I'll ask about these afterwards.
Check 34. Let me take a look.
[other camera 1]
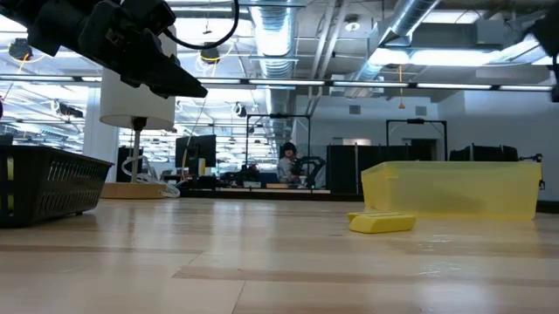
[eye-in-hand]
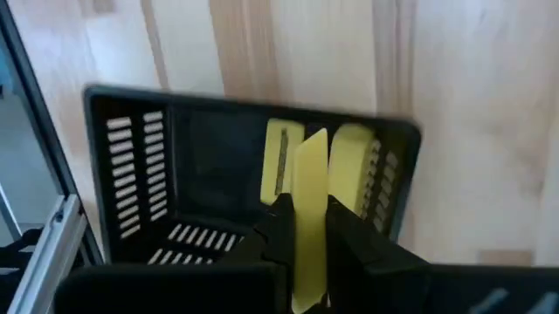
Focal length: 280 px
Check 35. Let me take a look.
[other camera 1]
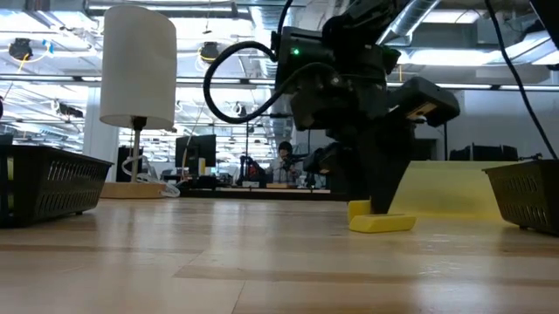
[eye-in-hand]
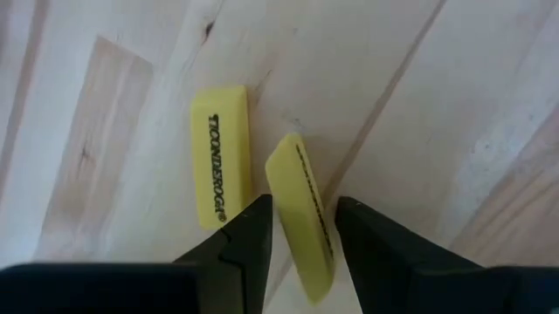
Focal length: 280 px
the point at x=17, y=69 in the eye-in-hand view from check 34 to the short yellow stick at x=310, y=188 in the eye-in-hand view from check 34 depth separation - 0.111 m
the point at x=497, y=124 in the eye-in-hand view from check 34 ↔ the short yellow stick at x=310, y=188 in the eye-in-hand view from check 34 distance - 0.124 m
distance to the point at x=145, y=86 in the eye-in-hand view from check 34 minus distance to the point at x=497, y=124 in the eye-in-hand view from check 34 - 0.037 m
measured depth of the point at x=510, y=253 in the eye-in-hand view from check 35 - 0.088 m
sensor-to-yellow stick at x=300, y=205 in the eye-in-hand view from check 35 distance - 0.094 m
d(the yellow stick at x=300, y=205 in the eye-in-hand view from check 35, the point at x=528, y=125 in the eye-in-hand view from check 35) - 0.072 m
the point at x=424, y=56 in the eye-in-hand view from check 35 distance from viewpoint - 0.088 m
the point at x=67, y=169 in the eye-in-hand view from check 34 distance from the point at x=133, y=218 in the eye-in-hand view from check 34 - 0.082 m
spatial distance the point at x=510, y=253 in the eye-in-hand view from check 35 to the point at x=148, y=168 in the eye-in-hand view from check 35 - 0.139 m
